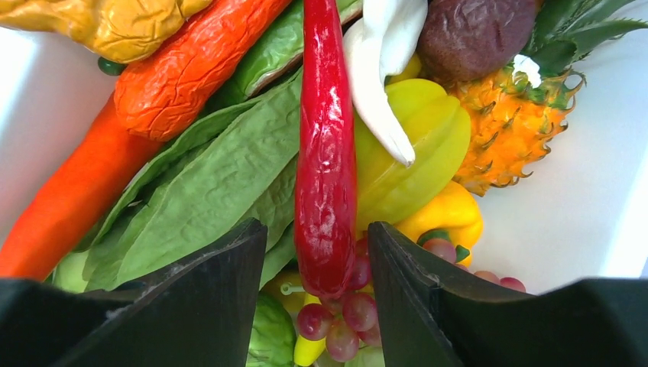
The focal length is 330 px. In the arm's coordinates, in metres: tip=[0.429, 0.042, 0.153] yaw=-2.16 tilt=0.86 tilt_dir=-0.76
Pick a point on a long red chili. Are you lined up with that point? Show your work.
Long red chili: at (325, 195)
Going straight down, the gripper lands at: (315, 222)
Offset right in the image ~ 0.003 m
Offset up in the image ~ 0.013 m
Image right, in the arm's axes = (cos(yaw), sin(yaw)) = (cos(-2.16), sin(-2.16)) = (-0.556, -0.831)
Image up, in the arm's axes = (-sin(yaw), cos(yaw)) = (0.831, -0.556)
Move = offset right * image right + offset up * image up = 0.003 * (-0.556, -0.831) + 0.013 * (0.831, -0.556) = (0.009, -0.010) m
New position = tip + move = (0.429, 0.042) + (0.009, -0.010) = (0.438, 0.032) m
Distance to move = sqrt(0.009**2 + (-0.010)**2) = 0.013 m
Lined up (within 0.02 m)? 0.013 < 0.02, so yes
